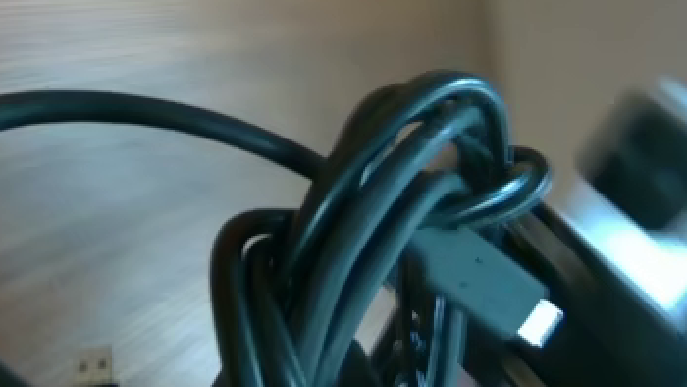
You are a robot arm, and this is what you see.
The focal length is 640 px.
> If I drew a straight line from pixel (x=6, y=187) to pixel (x=48, y=207), how long would it be (cm)?
Roughly 2.3 centimeters in a straight line.
> camera to pixel (x=22, y=362) longer than camera to pixel (x=311, y=46)?
Nope
> what is distance of pixel (x=342, y=199) to the camera
Report lengths in cm.
Somewhere near 10.2 centimeters.
> Distance of pixel (x=48, y=207) from the lens (cm)?
It's about 28.4 centimeters away.
> Depth check: is pixel (x=203, y=230) in front of pixel (x=32, y=262) from the camera's point of view?
Nope
> What is the distance between the camera and pixel (x=6, y=187) (cm)?
Looks like 26.6 centimeters.
